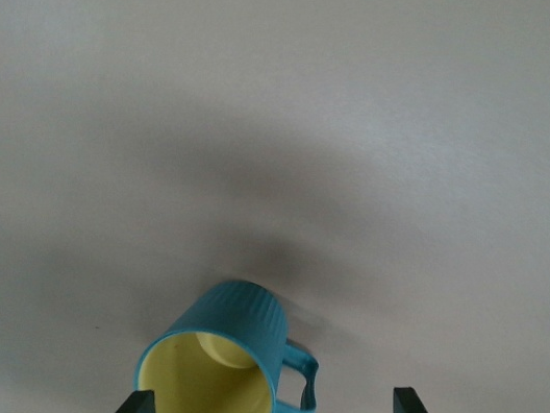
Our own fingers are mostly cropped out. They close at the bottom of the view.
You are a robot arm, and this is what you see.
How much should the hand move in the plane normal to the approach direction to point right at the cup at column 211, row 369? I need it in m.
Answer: 0.056 to the left and 0.047 down
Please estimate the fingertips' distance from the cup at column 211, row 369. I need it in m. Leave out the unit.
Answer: 0.154
